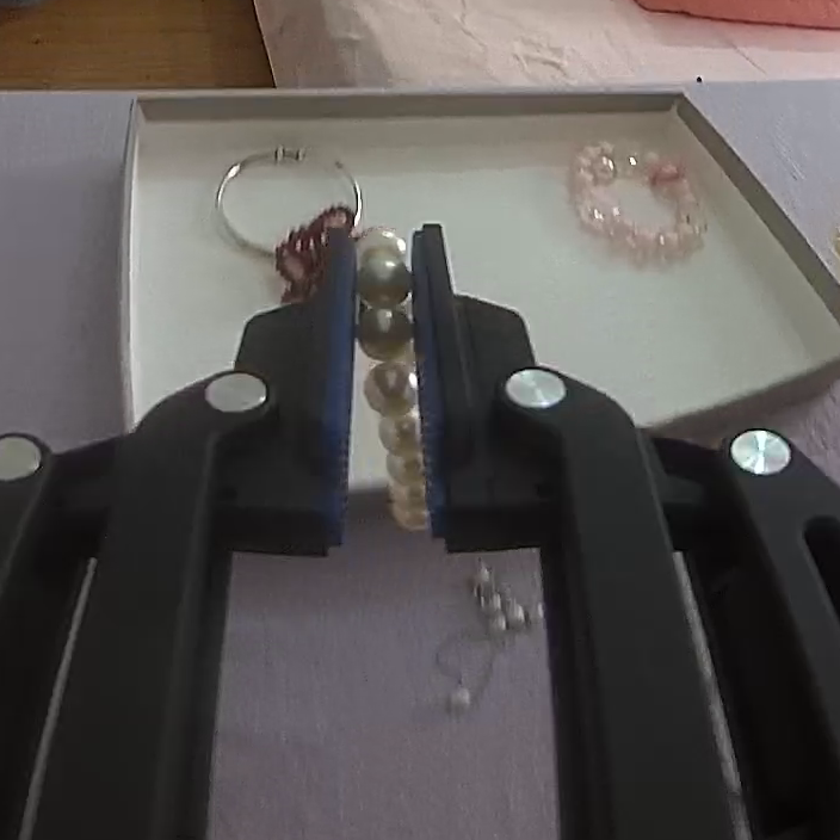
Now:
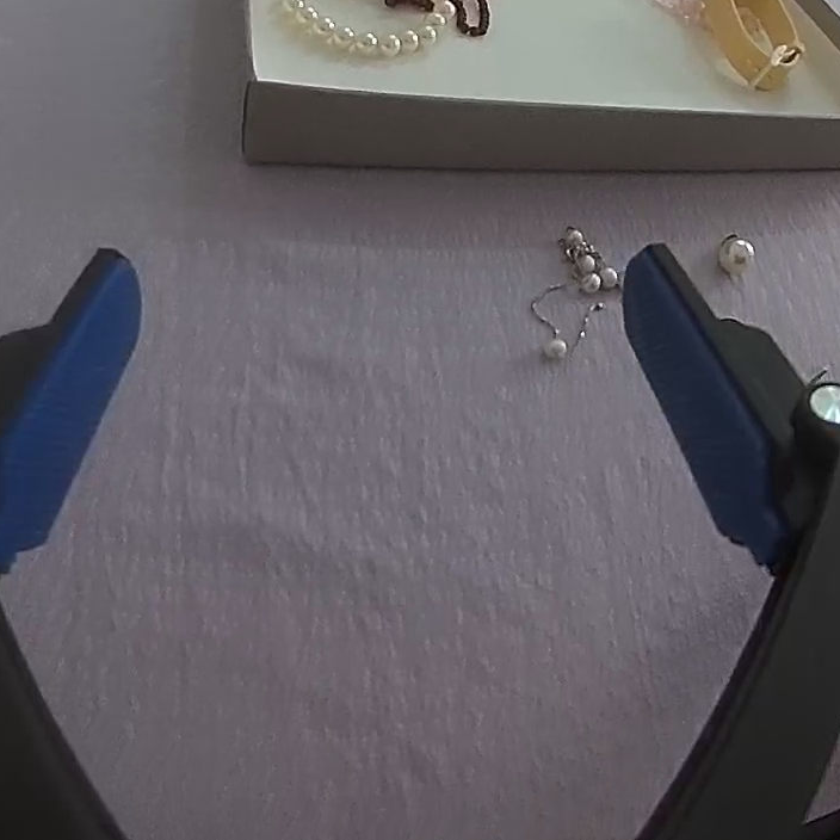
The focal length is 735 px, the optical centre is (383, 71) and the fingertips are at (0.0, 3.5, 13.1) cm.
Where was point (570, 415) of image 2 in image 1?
[476, 752]
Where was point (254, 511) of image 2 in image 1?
out of view
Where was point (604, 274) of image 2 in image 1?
[510, 614]
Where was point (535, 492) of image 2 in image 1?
[442, 822]
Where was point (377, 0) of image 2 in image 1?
[273, 296]
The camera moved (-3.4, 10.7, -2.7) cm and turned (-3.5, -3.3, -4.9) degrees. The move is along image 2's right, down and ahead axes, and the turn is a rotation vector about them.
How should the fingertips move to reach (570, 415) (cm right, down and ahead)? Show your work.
Match in image 1: (476, 752)
Lens distortion: too large to triangulate
Depth ≈ 19.1 cm
Right of the camera ≈ 5.4 cm
Down from the camera ≈ 10.0 cm
Offset = (right, down, depth) - fingertips = (5.4, 10.0, 19.1) - (0.0, 3.5, 13.1) = (5.4, 6.5, 6.0) cm
Would closing now pinch that exact spot? no
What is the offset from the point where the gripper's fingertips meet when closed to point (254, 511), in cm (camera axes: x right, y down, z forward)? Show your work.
Match in image 1: out of view, so can't triangulate
Depth ≈ 15.5 cm
Right of the camera ≈ -3.1 cm
Down from the camera ≈ 10.8 cm
Offset = (right, down, depth) - fingertips = (-3.1, 10.8, 15.5) - (0.0, 3.5, 13.1) = (-3.1, 7.3, 2.4) cm
Would closing now pinch that exact spot? no
